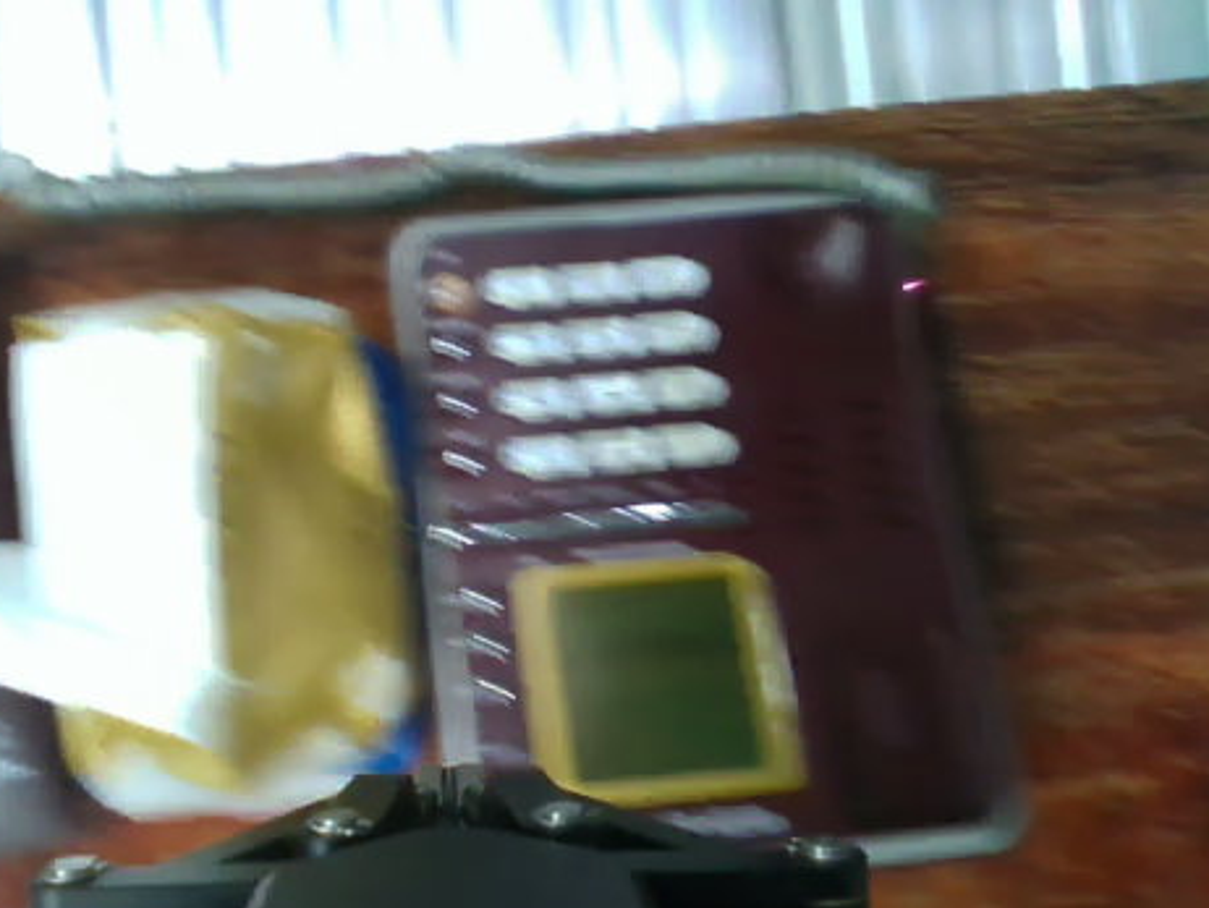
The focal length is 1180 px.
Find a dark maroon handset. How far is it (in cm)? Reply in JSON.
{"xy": [668, 365], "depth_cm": 37.0}
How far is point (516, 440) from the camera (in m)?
0.36
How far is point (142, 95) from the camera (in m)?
0.40
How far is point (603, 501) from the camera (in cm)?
36.0
